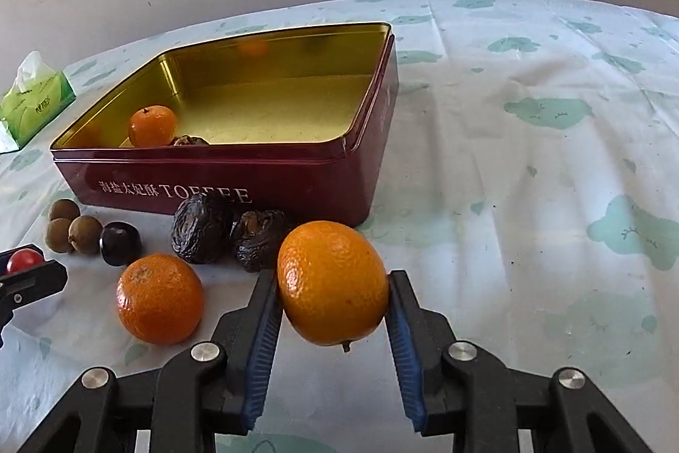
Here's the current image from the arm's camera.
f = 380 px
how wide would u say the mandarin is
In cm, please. 3.3 cm.
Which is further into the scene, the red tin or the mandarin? The red tin.
